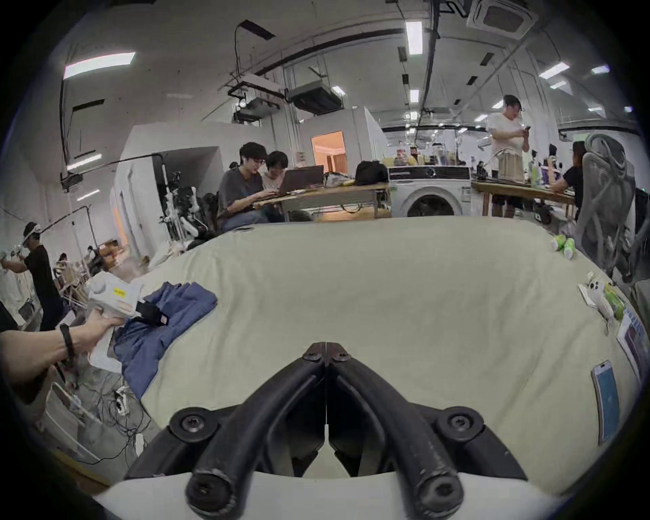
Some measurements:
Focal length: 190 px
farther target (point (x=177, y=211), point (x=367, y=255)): Point (x=177, y=211)
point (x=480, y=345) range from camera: 20.4 cm
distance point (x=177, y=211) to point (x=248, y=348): 320.0 cm
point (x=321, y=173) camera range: 160.7 cm
